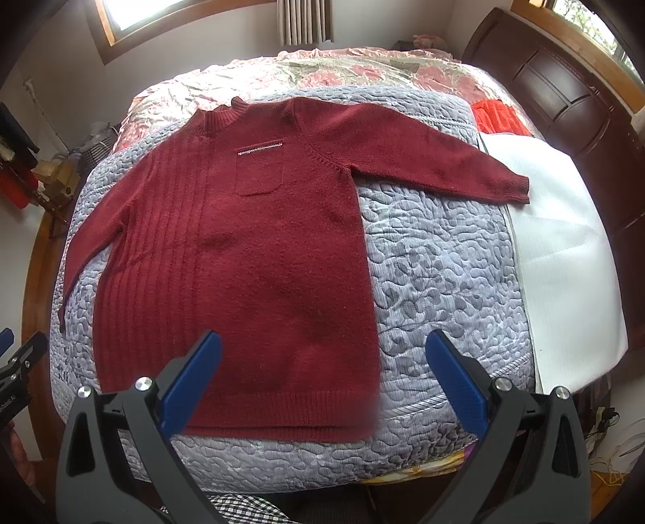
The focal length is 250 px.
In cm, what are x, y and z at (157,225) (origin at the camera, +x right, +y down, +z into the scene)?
(-29.7, -6.9, 36.4)

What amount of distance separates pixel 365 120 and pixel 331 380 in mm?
419

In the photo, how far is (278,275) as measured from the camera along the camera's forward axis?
0.331m

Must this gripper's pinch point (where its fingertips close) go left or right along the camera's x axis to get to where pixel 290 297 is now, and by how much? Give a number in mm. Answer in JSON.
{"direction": "left", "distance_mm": 46}

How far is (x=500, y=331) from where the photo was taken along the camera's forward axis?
1.037 feet

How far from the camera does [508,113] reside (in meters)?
0.574

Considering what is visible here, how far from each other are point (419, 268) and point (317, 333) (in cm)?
17.1

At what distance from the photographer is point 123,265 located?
1.095ft

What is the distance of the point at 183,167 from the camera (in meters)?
0.399

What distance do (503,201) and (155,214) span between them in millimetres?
669

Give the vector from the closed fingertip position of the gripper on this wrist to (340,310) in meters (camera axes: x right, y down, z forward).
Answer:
(0.019, 0.023, 0.185)

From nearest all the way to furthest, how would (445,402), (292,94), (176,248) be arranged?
(445,402)
(176,248)
(292,94)

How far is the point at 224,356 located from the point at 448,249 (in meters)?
0.366

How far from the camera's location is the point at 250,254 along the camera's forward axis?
33.9 cm

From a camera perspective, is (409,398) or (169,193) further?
(169,193)

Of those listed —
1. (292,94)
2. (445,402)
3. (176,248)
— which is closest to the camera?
(445,402)

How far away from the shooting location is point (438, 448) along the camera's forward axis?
0.268 metres

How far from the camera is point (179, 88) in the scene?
85.2 centimetres

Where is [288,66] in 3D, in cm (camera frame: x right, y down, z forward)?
(-17.2, -94.1, 89.1)

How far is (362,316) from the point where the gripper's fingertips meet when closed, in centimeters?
18.7

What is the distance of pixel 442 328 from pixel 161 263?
1.443ft

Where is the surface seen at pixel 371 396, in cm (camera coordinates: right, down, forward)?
(5.9, 16.7, 27.8)

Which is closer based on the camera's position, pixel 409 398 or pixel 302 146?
pixel 409 398

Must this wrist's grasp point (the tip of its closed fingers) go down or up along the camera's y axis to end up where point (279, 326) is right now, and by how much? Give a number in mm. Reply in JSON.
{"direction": "down", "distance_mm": 45}

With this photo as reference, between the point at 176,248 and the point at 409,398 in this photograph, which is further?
the point at 176,248

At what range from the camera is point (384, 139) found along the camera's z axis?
1.246ft
